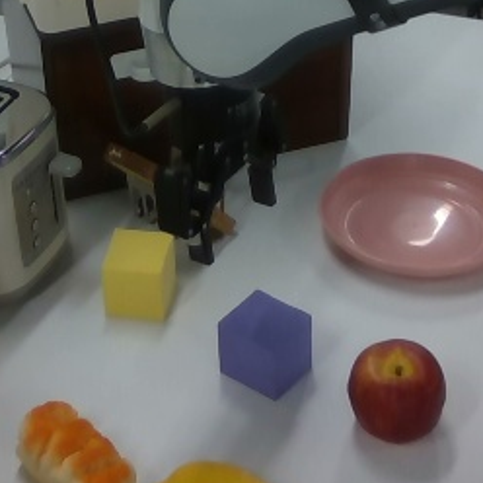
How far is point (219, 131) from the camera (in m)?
0.91
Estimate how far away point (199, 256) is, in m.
0.97
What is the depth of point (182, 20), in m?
0.74
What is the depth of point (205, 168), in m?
0.94
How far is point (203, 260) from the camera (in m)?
0.97
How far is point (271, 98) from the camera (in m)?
0.98
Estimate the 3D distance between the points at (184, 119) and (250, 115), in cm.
5.2
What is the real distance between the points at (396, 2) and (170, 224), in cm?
32.5
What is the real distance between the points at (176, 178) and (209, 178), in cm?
4.1
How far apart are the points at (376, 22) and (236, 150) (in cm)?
28.7
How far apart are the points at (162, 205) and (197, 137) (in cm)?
6.2
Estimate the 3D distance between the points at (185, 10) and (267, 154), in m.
0.29
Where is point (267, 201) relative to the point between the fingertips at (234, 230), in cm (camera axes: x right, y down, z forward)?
3.1, -2.3, 1.9
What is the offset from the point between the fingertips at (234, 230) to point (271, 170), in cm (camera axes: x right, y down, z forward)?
3.2, -5.1, 0.1
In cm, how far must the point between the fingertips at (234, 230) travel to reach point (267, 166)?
6.2
